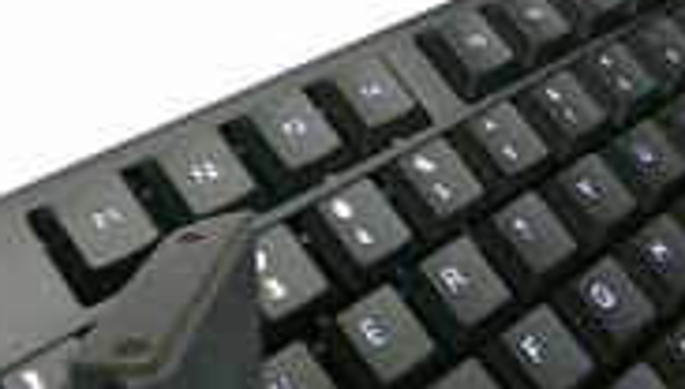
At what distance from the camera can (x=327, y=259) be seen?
14.5 cm

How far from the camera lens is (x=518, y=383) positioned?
141 millimetres

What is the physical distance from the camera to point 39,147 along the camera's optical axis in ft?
0.541

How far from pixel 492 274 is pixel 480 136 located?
30 mm

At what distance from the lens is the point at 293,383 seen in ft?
0.426

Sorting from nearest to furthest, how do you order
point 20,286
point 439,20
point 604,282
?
1. point 20,286
2. point 604,282
3. point 439,20

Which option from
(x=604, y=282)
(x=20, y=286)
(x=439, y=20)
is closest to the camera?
(x=20, y=286)

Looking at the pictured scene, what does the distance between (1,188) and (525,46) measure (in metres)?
0.111

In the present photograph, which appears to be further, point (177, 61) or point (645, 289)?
point (177, 61)

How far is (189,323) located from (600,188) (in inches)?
4.30

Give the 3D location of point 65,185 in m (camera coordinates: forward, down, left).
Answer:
(0.140, -0.001, 0.046)

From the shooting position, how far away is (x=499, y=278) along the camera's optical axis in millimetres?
148

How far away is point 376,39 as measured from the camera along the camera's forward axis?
0.172 meters

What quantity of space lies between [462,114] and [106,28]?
0.262ft

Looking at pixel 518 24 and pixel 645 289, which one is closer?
pixel 645 289

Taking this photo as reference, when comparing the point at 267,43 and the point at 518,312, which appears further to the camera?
the point at 267,43

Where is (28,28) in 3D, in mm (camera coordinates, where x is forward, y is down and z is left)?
(178, -35, 66)

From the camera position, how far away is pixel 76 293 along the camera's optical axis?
0.135 m

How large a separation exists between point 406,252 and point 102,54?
0.266 feet

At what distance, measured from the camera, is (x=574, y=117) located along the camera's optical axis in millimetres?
170

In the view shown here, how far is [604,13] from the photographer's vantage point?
7.40 inches

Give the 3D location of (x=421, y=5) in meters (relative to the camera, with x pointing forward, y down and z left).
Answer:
(0.208, -0.048, -0.021)

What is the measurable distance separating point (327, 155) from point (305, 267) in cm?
2.3
